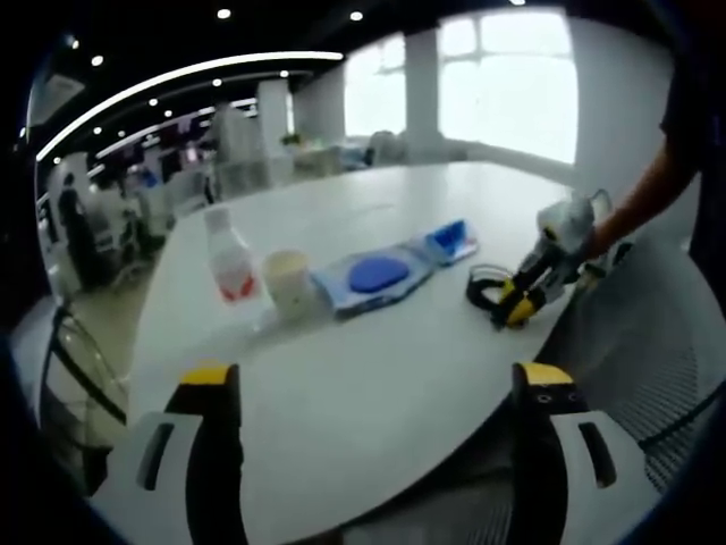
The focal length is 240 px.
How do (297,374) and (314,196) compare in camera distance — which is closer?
(297,374)

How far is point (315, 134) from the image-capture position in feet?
16.874

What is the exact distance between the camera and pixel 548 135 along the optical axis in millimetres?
1657

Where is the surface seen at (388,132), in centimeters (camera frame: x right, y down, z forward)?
(19.1, -165.3, 263.6)

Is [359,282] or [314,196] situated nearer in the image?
[359,282]

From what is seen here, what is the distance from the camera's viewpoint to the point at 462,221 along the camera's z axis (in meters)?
0.511

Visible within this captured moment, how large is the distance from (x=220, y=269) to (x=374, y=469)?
263mm

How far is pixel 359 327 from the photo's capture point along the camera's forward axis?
315 millimetres

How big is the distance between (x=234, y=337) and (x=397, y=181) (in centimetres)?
96.9

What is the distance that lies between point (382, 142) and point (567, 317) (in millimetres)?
2541

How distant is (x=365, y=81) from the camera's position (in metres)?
3.398

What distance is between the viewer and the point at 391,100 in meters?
3.202

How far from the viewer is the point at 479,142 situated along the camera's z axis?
235.0cm

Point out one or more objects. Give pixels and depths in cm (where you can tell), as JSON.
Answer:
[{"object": "coiled black cable", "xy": [490, 290]}, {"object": "blue disc", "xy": [374, 276], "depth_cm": 39.3}]

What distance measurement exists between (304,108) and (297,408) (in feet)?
21.949

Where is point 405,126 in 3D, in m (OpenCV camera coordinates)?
(0.475, -2.044, 3.073)

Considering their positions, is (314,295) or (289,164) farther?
(289,164)

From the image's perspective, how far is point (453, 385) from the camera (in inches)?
9.15
